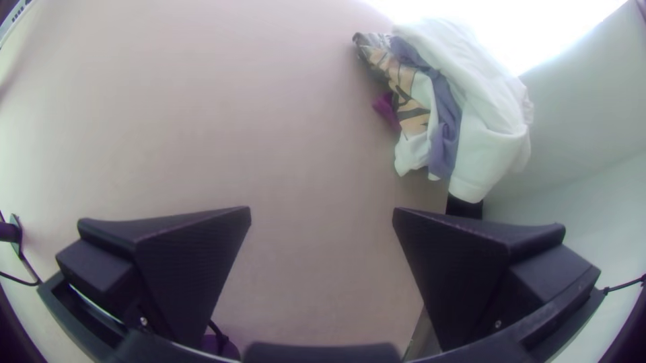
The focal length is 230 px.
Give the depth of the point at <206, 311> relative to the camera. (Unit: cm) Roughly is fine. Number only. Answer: 6
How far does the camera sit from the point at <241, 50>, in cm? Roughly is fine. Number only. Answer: 28
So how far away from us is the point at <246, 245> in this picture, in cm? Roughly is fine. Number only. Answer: 21
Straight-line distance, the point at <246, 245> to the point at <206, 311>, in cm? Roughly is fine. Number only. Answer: 16
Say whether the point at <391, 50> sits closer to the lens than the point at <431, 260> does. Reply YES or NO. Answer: NO
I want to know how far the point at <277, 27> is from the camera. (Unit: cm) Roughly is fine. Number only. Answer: 32
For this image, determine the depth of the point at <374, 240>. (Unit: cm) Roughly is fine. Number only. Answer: 27
